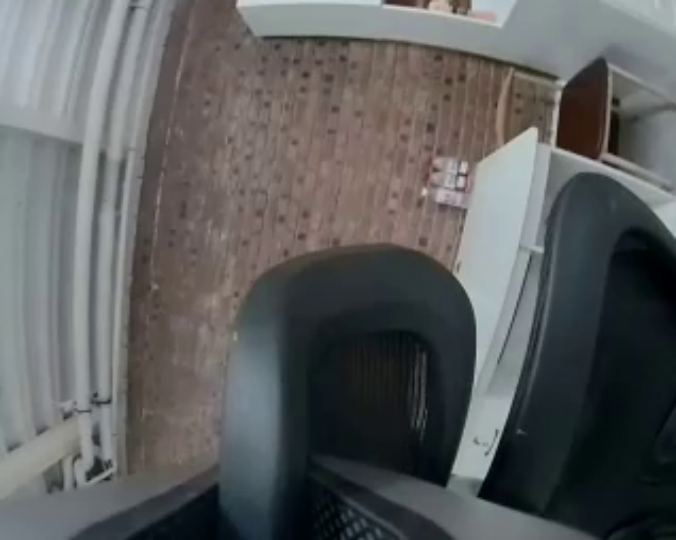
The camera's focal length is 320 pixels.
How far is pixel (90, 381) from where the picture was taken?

1.55m

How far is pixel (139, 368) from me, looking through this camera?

1.82m

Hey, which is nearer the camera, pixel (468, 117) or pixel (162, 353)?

Pixel (468, 117)

